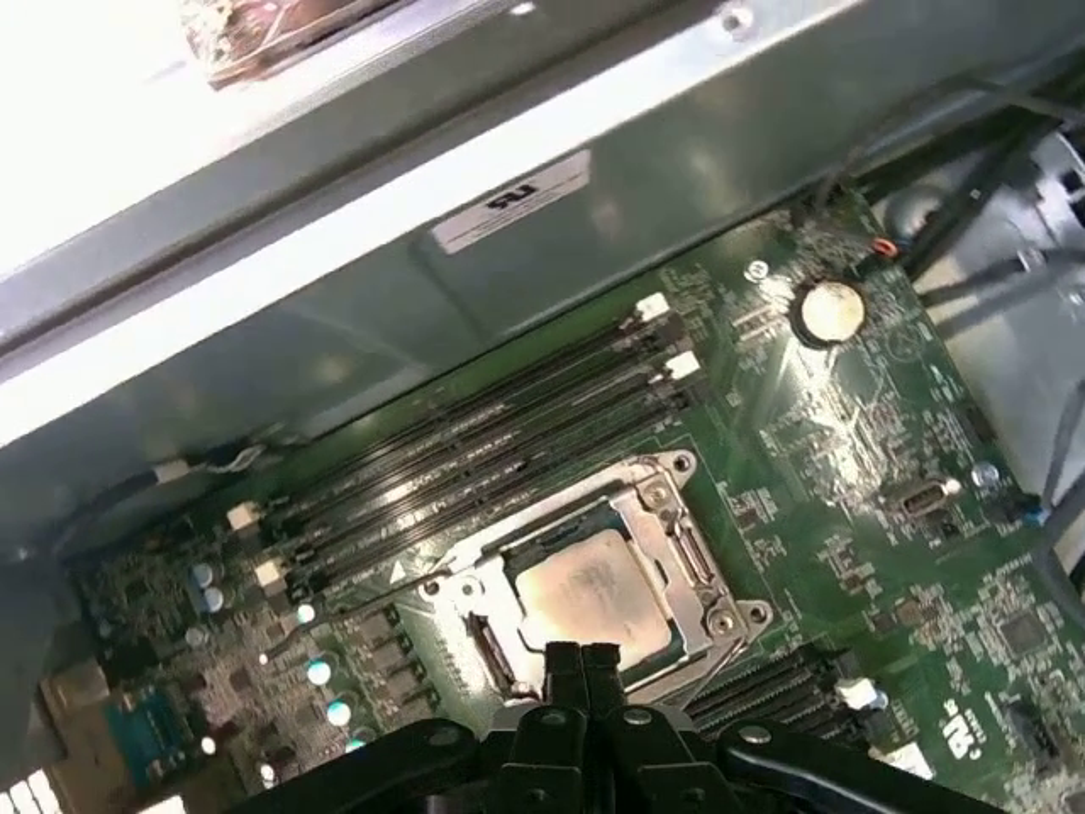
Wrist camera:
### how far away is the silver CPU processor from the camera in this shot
approximately 21.7 centimetres

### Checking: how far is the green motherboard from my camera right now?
approximately 22.3 centimetres

